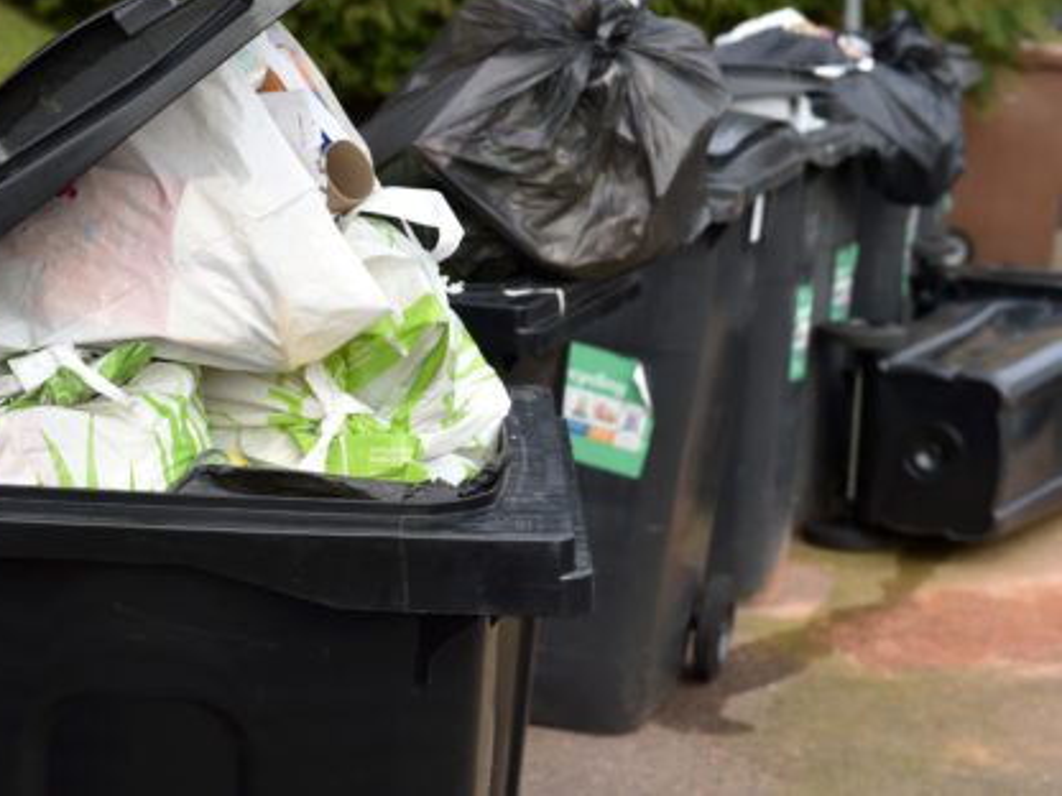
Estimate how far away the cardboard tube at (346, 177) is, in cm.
274.6
